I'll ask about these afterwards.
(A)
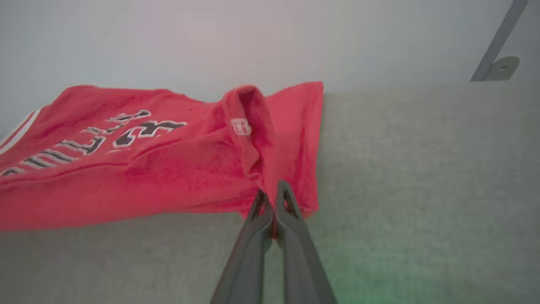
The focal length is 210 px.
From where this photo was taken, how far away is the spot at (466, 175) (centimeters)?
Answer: Roughly 14 cm
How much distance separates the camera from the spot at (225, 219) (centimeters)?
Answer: Roughly 15 cm
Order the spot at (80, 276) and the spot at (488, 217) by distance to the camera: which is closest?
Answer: The spot at (488, 217)
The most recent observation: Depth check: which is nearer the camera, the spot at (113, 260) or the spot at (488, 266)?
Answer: The spot at (488, 266)
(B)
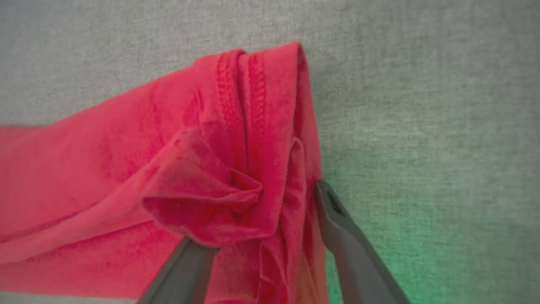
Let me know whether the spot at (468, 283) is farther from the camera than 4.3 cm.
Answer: Yep
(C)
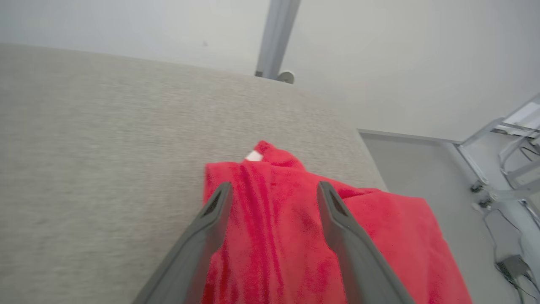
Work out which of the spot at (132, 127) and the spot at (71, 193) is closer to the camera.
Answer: The spot at (71, 193)
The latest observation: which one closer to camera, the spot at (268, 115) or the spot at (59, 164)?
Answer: The spot at (59, 164)
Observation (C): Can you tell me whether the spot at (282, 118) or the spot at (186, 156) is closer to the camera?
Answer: The spot at (186, 156)
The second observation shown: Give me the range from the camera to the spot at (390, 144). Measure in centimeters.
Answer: Roughly 8 cm
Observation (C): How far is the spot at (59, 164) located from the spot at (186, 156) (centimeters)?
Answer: Roughly 9 cm
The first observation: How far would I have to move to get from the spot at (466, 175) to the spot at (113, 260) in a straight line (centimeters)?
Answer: Roughly 26 cm
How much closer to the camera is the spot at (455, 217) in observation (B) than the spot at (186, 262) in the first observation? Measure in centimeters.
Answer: 6 cm
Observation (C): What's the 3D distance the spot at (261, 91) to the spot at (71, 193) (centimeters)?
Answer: Roughly 23 cm
